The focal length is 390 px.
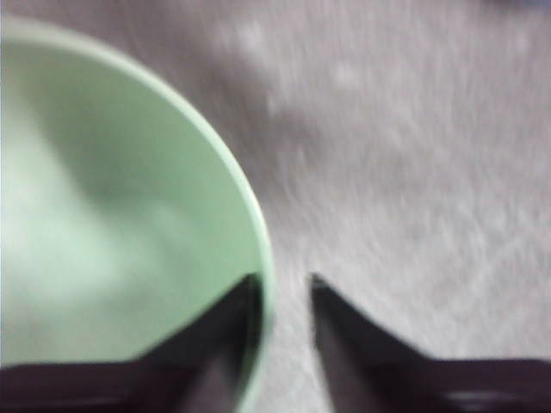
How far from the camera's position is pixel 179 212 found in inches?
6.59

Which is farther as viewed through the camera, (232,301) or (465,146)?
(465,146)

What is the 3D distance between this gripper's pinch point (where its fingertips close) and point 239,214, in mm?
28

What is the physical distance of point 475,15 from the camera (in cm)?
18.4

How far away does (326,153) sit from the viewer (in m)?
0.188

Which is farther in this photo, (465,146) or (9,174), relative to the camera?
(465,146)

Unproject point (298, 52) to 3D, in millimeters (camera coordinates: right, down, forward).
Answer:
(8, -73, 184)

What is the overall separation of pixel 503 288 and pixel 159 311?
16.8 centimetres

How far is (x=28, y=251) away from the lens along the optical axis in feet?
0.595

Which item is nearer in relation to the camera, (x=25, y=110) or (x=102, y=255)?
(x=25, y=110)

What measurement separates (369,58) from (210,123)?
0.266ft

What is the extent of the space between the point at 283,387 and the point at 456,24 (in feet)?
0.640

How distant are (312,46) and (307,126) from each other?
0.037m

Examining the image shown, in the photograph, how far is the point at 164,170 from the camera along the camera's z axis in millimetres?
153

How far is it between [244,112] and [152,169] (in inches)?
2.16

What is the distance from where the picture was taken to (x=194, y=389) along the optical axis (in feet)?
0.238

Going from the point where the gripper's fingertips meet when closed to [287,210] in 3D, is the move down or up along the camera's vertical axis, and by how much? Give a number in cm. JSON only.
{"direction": "up", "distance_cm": 2.5}

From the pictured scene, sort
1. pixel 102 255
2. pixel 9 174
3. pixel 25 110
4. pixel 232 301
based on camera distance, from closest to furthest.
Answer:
pixel 232 301 → pixel 25 110 → pixel 9 174 → pixel 102 255

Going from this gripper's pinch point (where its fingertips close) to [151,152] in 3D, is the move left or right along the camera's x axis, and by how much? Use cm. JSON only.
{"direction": "left", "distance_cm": 4.9}

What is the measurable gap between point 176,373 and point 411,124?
161 millimetres

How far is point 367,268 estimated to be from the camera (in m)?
0.193

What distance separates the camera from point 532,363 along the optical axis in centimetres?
5.7

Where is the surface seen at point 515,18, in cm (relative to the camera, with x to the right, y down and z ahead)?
(11.0, -8.9, 18.4)

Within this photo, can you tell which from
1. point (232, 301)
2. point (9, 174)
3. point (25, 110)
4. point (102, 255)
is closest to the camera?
point (232, 301)

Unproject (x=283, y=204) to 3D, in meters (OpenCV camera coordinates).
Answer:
(0.001, -0.001, 0.190)

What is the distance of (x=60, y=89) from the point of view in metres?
0.127

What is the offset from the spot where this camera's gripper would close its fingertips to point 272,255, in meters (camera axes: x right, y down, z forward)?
(-0.005, -0.003, 0.060)
